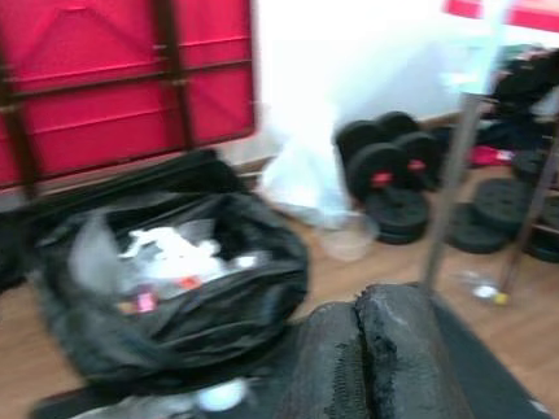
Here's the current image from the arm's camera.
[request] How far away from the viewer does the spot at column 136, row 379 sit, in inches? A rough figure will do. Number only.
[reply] 36
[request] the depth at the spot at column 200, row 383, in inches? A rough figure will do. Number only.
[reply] 37
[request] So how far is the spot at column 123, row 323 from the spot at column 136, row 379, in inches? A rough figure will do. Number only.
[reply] 4
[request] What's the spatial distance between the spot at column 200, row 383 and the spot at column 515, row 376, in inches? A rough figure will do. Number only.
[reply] 25
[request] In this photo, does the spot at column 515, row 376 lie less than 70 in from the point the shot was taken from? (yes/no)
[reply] Yes.
